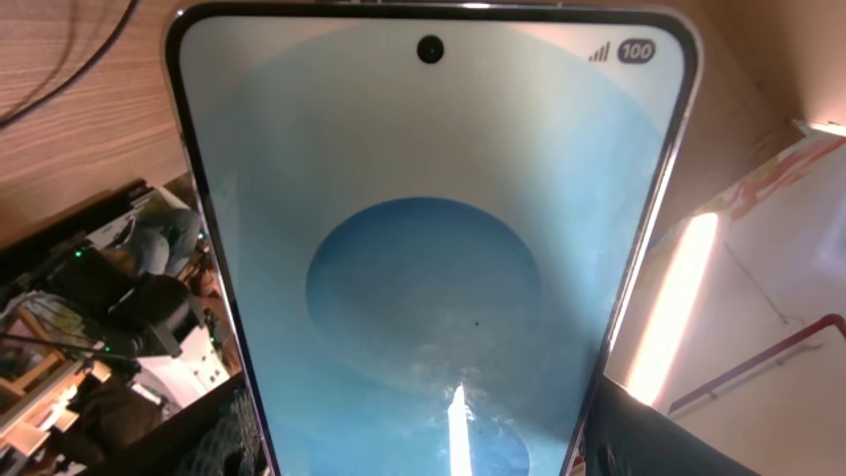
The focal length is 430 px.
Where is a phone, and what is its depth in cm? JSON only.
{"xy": [430, 144], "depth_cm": 6.2}
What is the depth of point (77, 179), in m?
0.40
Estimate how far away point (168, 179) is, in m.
0.65
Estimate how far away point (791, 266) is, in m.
2.16
